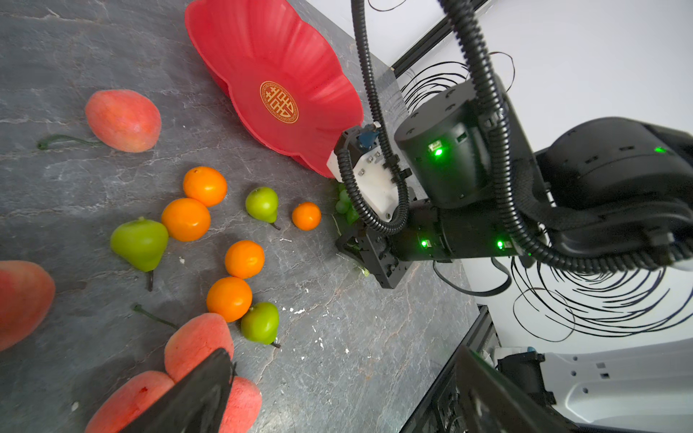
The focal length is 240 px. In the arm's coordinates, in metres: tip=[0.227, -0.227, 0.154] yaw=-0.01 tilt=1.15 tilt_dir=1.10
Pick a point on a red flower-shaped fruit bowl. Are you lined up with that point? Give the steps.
Red flower-shaped fruit bowl: at (270, 60)
Going straight down, the gripper lands at: (204, 361)
Error right in the picture ≈ -0.003 m
Error up in the picture ≈ 0.354 m
Picture right, in the arm's axes = (cos(yaw), sin(yaw)) = (cos(-0.01), sin(-0.01)) = (1.000, -0.010)
Picture up, in the arm's axes = (-sin(yaw), cos(yaw)) = (0.010, 1.000)
Move = error right · picture right + error up · picture up = -0.003 · (1.000, -0.010) + 0.354 · (0.010, 1.000) = (0.001, 0.354) m
New position = tip + move = (0.227, -0.227) + (0.001, 0.354) = (0.228, 0.127) m
Length of the move = √(0.001² + 0.354²) = 0.354 m
Lined up (within 0.02 m)? 0.354 ≥ 0.02, so no
